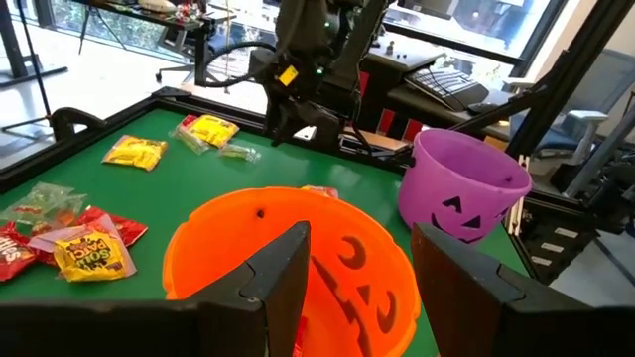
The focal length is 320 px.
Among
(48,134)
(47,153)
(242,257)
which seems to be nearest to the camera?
(242,257)

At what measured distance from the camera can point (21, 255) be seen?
12.22 inches

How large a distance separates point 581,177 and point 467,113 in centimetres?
200.6

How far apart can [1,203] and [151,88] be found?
8.963ft

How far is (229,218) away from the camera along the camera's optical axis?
0.901ft

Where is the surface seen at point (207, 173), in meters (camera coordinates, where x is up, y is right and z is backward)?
(0.013, -0.182, -0.518)

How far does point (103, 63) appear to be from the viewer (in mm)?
2953

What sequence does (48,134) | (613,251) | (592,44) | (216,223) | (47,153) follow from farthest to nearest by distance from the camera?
(613,251), (48,134), (592,44), (47,153), (216,223)

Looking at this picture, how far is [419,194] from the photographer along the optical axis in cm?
46.5

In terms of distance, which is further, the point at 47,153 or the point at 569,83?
the point at 569,83

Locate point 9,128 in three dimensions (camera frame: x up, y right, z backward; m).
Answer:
(0.310, -1.823, -1.866)

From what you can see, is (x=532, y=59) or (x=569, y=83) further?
(x=532, y=59)

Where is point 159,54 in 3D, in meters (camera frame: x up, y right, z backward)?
(1.318, -1.667, -3.298)

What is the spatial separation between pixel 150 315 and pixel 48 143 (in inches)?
94.39

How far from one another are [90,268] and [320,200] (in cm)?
23.7

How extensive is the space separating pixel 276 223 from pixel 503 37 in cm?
368.2

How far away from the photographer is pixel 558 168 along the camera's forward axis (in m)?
2.528

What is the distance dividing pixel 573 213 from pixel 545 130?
212 mm

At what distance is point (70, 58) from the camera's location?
9.453 ft

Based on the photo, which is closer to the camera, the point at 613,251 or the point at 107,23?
the point at 613,251

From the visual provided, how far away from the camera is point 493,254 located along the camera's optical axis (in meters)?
0.515

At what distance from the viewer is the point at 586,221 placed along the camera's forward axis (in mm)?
660

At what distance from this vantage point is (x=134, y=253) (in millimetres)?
360
